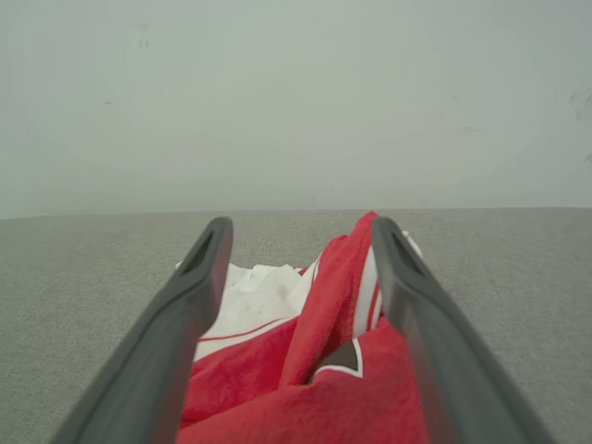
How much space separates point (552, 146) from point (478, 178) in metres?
0.122

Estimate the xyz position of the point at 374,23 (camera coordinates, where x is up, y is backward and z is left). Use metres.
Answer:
(0.308, -0.526, -0.121)

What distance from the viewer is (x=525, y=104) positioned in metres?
0.538

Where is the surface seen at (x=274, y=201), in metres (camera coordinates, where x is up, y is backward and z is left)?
(0.042, -0.696, 0.043)

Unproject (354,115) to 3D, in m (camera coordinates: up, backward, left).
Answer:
(0.184, -0.594, -0.100)

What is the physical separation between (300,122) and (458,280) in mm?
399

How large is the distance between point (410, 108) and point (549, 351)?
43.0 centimetres

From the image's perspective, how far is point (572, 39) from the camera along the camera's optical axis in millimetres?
487

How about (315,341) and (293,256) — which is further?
(293,256)

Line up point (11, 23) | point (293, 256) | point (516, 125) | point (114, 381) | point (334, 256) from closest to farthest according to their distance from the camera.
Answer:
point (114, 381) < point (334, 256) < point (293, 256) < point (516, 125) < point (11, 23)

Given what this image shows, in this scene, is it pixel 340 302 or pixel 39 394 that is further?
pixel 39 394

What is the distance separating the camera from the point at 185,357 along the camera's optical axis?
75mm

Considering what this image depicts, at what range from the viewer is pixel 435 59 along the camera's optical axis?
533mm

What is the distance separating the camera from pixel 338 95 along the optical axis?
58.4 cm

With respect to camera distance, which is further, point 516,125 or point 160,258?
point 516,125

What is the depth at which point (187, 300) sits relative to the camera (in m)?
0.081

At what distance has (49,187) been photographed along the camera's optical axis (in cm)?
78.2

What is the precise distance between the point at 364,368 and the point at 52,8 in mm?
783

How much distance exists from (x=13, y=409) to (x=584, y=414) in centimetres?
38.5

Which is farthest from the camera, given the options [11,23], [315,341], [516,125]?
[11,23]

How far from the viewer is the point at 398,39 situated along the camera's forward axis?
20.85 inches

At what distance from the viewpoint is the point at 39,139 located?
0.729 meters

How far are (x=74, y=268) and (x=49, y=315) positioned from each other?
0.273 ft
